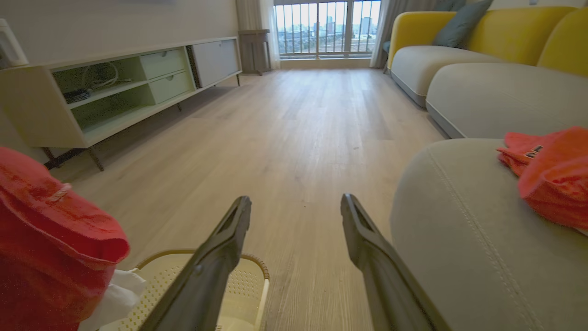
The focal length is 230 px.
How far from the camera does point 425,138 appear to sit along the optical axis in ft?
4.266

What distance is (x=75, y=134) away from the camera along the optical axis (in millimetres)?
982

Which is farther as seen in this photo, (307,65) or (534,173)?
(307,65)

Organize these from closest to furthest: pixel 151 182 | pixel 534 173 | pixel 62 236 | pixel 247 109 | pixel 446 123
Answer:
pixel 62 236, pixel 534 173, pixel 151 182, pixel 446 123, pixel 247 109

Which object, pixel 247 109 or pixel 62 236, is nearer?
pixel 62 236

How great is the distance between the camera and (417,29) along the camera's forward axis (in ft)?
7.952

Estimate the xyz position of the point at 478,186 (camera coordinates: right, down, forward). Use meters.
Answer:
(0.287, 0.032, 0.348)

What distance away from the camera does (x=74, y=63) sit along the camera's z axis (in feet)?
3.199

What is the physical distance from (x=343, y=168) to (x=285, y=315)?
681mm

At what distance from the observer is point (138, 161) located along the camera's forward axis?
1.227 metres

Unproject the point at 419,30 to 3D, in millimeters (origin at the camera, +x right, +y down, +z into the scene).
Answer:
(1361, -1459, 2417)

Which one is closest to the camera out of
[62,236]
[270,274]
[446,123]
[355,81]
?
[62,236]

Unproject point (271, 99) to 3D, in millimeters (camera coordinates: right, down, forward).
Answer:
(-210, -622, 2171)

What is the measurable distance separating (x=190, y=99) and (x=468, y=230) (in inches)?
97.89

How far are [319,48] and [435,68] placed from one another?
8.591 ft

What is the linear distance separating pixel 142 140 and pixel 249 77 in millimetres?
2087

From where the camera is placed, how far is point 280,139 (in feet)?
4.545

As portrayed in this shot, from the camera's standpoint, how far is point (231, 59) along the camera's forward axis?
2.383 m

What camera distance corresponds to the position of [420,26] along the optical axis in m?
2.403

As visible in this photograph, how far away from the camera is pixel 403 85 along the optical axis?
2.065m

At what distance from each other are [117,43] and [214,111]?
2.530ft

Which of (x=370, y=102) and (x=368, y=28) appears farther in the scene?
(x=368, y=28)

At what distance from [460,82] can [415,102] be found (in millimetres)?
742
